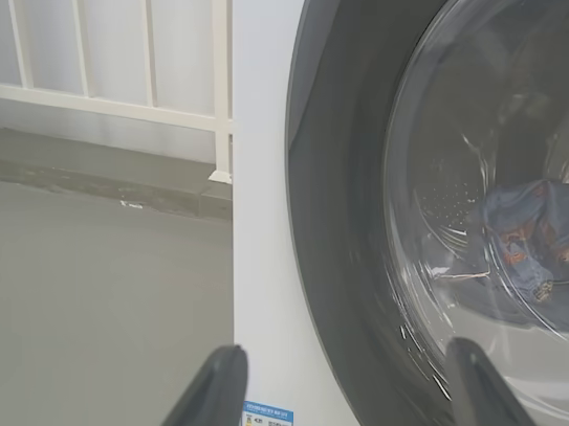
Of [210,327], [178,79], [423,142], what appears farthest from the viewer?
[178,79]

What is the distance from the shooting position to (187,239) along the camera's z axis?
4.313ft

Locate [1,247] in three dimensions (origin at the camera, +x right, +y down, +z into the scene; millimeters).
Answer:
(-631, 83, 1251)

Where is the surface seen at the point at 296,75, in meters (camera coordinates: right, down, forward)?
(0.011, -0.110, 0.442)

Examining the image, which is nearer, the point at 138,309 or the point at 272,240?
the point at 272,240

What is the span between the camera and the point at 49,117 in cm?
156.2

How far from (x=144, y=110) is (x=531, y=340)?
3.818 feet

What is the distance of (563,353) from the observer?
19.69 inches

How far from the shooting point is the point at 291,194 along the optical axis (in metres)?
0.479

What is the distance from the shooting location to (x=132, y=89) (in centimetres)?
141.0

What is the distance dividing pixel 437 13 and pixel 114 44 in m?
1.115

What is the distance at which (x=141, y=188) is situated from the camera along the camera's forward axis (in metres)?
1.403

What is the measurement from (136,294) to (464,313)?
0.753 meters

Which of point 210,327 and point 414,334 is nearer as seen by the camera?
point 414,334

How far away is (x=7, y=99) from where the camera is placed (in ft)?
5.039

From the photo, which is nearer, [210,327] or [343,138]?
[343,138]

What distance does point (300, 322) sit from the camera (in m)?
0.557

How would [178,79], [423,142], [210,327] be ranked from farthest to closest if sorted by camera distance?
1. [178,79]
2. [210,327]
3. [423,142]

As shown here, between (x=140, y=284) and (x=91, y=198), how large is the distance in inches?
17.32

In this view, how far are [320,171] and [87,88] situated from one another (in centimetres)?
113.7

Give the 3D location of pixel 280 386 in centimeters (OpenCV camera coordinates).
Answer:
(-0.6, 20.6, 59.7)

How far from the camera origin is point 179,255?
4.068ft

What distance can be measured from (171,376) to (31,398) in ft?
0.676
